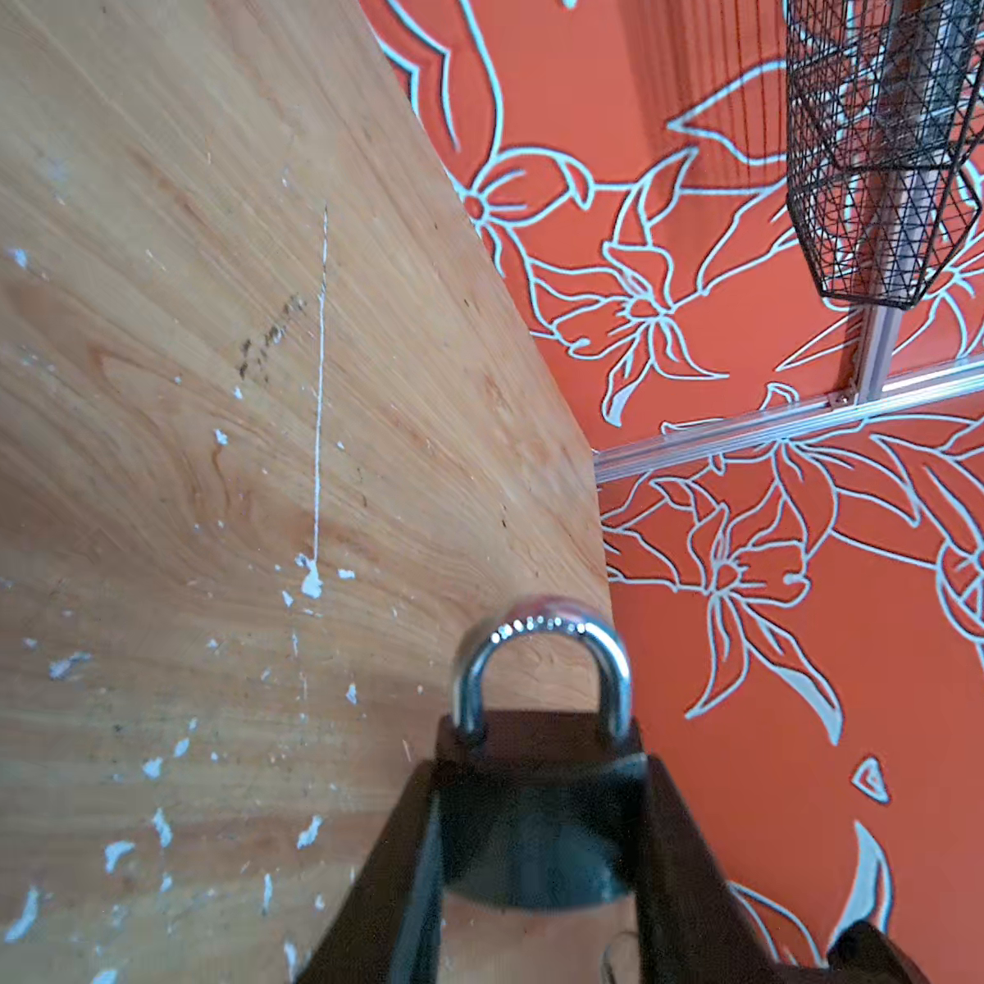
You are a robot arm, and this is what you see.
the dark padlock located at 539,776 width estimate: 3.2 cm.
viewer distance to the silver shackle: 7.7 cm.
